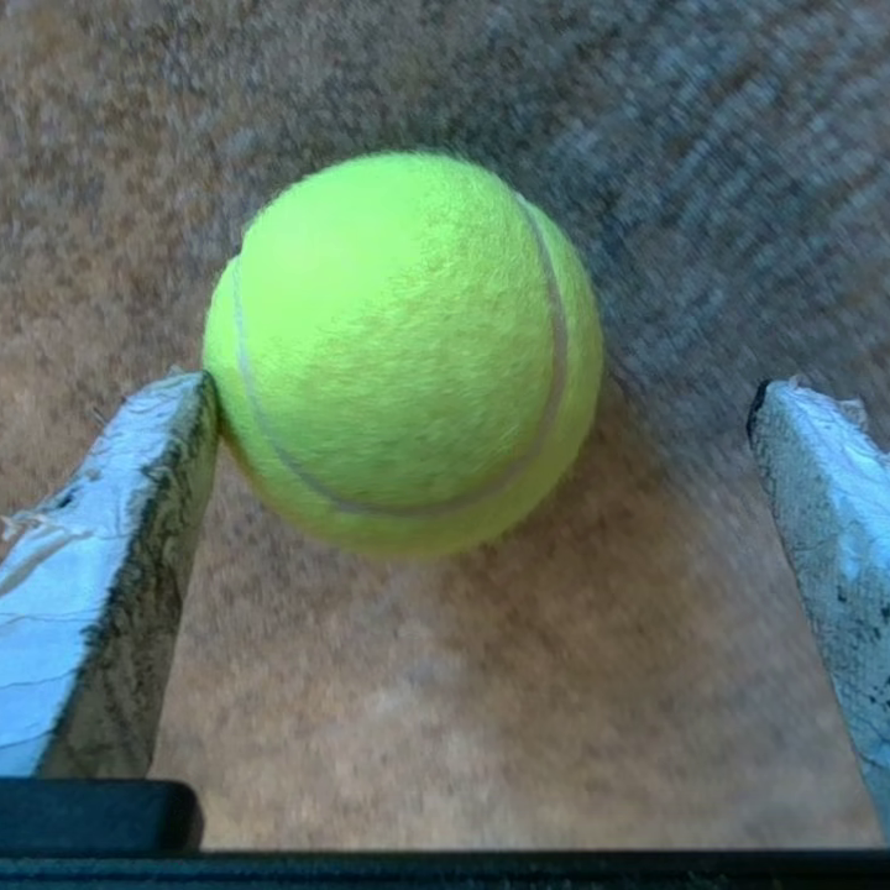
[request] Give your best guess for how wide the yellow-green tennis ball is. Measure in millimetres.
[reply] The real width of the yellow-green tennis ball is roughly 59 mm.
